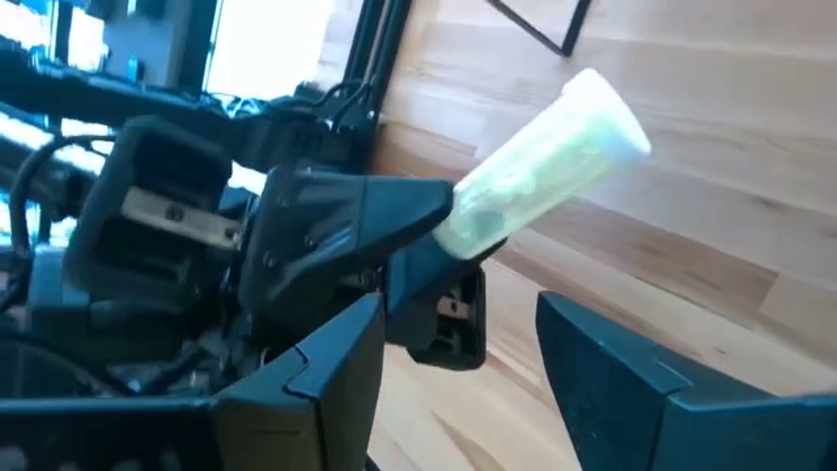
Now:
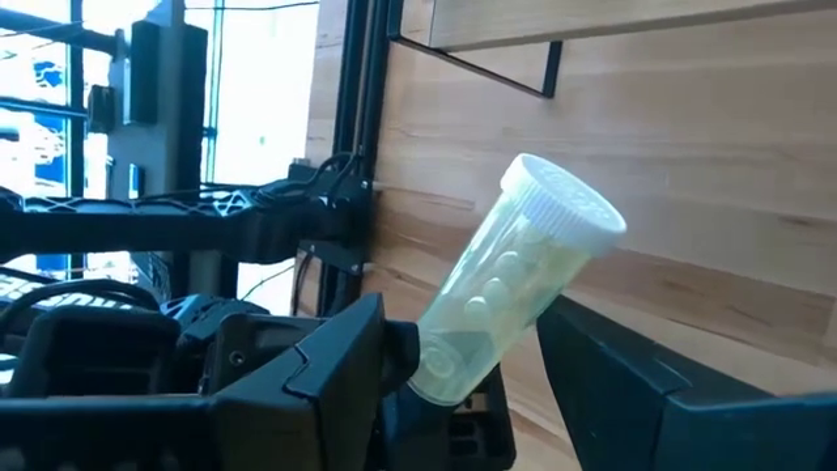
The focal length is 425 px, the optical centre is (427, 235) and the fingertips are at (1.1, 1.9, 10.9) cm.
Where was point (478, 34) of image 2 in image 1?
out of view
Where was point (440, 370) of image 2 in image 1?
[461, 230]
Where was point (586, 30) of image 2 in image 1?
out of view
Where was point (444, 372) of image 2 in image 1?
[463, 232]
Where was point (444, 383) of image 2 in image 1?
[461, 241]
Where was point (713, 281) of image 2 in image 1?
[681, 248]
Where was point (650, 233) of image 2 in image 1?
[636, 197]
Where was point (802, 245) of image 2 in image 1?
[764, 224]
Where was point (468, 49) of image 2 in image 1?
out of view
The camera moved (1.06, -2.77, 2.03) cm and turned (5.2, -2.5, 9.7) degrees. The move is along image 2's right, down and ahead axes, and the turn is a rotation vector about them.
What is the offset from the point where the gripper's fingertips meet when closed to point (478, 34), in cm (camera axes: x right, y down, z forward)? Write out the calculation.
Same point in image 1: out of view, so can't triangulate
Depth ≈ 24.6 cm
Right of the camera = (x - centre x) · depth / focal length = (478 - 427) · 24.6 / 425 = 3.0 cm
Down from the camera = (y - centre y) · depth / focal length = (34 - 235) · 24.6 / 425 = -11.6 cm
From the fingertips = (right, down, depth) - fingertips = (3.0, -11.6, 24.6) - (1.1, 1.9, 10.9) = (1.9, -13.5, 13.7) cm
Between the fingers? no
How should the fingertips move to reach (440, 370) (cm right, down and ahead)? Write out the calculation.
Same point in image 1: (461, 230)
Lens distortion: small
With the camera's turn undone = (461, 230) rotated by (-5.2, 2.5, -9.7) degrees = (482, 261)
Shift in y = 261 - 370 = -109 px
Pixels from centre = 261 - 235 = 26 px
Depth = (focal length · move down - pixels from centre · move ahead) / shift = (425 · (-2.77) - 26 · 2.03) / (-109) = (-1177.25 - 52.78) / (-109) = -1230.03 / (-109) = 11.3 cm
Right of the camera = (x - centre x) · depth / focal length = (440 - 427) · 11.3 / 425 = 0.3 cm
Down from the camera = (y - centre y) · depth / focal length = (370 - 235) · 11.3 / 425 = 3.6 cm
From the fingertips = (right, down, depth) - fingertips = (0.3, 3.6, 11.3) - (1.1, 1.9, 10.9) = (-0.8, 1.7, 0.4) cm
Between the fingers? maybe
